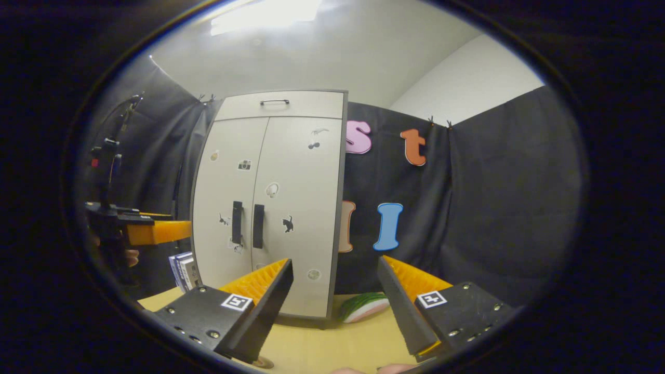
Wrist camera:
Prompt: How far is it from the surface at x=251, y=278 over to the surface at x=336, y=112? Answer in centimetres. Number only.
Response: 58

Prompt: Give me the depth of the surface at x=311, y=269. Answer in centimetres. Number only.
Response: 44

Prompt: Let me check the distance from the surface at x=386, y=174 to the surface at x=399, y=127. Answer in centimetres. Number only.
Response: 39

